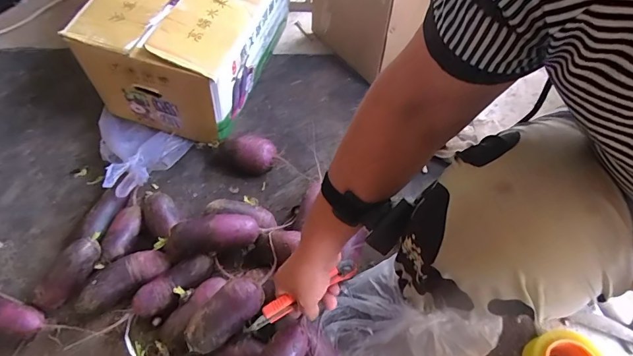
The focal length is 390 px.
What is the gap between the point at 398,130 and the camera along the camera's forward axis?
380 millimetres

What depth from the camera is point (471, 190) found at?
0.270 meters

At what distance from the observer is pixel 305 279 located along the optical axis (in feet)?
1.617

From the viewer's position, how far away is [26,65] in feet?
3.287

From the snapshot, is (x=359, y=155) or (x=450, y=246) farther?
(x=359, y=155)

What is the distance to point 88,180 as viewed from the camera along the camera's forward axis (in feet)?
2.689

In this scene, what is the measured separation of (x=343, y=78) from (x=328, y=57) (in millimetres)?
91

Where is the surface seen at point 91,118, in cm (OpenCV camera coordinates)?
(-51.9, -13.8, 89.2)

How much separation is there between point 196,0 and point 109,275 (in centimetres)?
52.7

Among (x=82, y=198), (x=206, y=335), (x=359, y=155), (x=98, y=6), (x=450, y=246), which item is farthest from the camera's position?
(x=82, y=198)

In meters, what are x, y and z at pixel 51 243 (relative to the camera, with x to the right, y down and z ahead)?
(-0.512, 0.126, 0.746)

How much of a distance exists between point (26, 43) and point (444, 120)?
1181mm

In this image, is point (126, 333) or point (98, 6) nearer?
point (126, 333)

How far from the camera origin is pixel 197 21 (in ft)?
2.404

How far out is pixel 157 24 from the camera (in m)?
0.712

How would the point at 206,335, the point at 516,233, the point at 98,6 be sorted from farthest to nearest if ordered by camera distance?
the point at 98,6 → the point at 206,335 → the point at 516,233

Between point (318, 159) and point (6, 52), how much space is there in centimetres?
85.3

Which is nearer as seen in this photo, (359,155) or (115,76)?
(359,155)

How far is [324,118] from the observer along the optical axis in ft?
3.115

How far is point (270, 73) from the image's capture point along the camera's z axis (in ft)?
3.374

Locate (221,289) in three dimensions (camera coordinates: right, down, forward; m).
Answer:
(-0.151, 0.176, 0.614)

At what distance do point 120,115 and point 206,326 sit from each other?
552 mm

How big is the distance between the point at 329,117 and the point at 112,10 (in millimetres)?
500
